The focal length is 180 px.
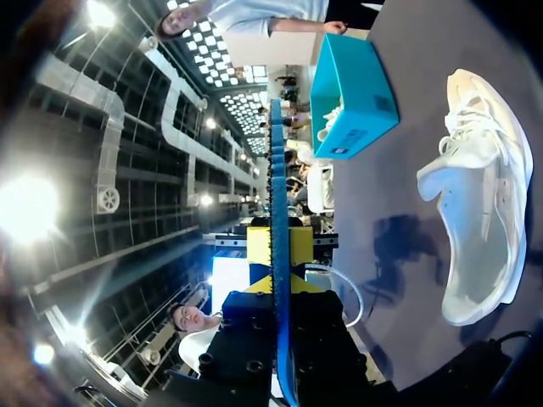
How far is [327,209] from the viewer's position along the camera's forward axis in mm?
1698

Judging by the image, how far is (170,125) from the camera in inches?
190.36

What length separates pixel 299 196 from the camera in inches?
141.37

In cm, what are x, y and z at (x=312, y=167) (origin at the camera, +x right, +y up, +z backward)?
(29.7, 41.5, -175.6)

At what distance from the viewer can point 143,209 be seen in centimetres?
432.6

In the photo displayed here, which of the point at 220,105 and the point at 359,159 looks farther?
the point at 220,105

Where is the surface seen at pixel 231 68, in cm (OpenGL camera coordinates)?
(-196.6, 529.9, -499.2)

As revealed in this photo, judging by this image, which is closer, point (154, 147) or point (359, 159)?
point (359, 159)

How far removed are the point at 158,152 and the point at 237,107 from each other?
4.159 metres

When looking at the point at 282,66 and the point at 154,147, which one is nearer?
the point at 154,147

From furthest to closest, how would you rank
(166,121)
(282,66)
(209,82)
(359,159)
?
1. (209,82)
2. (282,66)
3. (166,121)
4. (359,159)

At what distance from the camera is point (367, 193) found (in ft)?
1.675

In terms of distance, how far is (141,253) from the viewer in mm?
4139

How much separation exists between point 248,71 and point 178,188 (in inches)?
207.62

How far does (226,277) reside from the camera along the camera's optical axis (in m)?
1.771

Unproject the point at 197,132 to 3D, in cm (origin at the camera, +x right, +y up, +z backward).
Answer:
(-366.3, 323.1, -648.7)

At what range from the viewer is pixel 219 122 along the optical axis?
7.415m

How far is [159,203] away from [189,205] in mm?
1588

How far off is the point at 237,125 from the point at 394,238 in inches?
341.04

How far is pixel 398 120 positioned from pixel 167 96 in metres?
6.785

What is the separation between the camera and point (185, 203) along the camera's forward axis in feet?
20.866

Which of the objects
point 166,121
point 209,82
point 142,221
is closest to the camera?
point 142,221

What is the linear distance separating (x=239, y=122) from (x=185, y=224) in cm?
516.9
